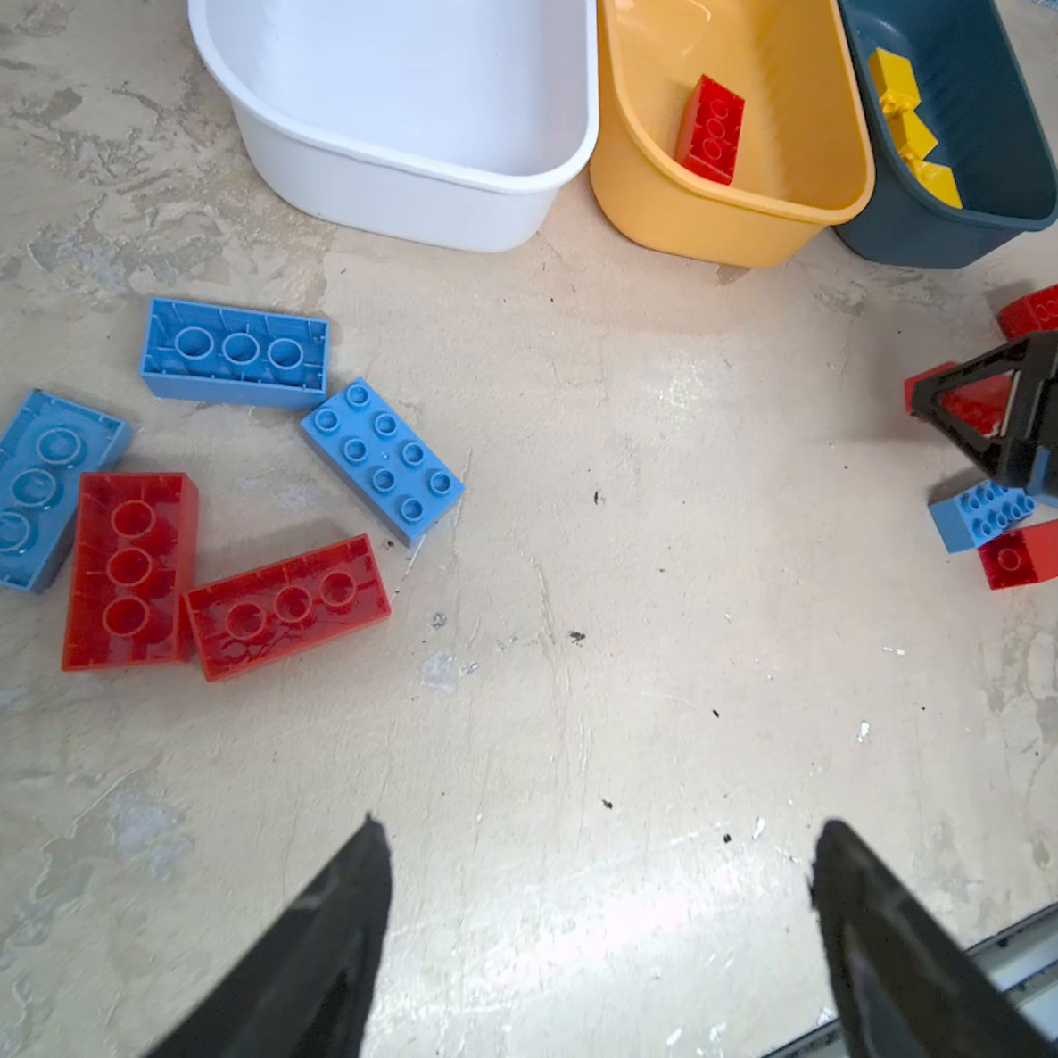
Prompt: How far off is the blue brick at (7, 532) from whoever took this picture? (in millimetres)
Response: About 208 mm.

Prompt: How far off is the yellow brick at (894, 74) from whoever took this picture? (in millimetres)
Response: About 432 mm.

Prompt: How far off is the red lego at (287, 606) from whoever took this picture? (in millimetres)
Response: About 229 mm.

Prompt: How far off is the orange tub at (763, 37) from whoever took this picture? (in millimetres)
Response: About 419 mm.

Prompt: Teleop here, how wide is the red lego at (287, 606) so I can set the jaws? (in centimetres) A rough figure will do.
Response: About 3 cm.

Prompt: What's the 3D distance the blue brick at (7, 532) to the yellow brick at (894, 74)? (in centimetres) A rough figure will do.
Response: About 56 cm.

